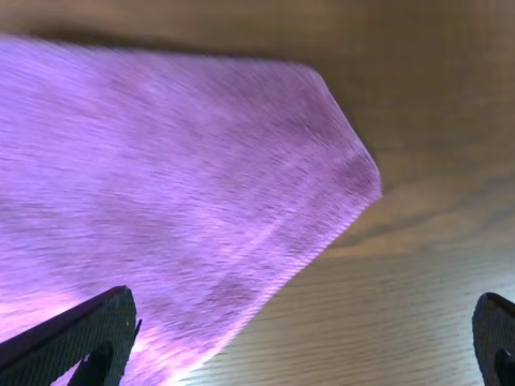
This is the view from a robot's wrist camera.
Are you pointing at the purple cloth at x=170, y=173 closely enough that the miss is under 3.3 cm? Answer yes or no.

no

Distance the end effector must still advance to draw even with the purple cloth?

roughly 7.8 cm

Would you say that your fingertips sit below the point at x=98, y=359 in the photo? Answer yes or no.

no

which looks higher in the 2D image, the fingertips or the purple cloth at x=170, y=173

the purple cloth at x=170, y=173

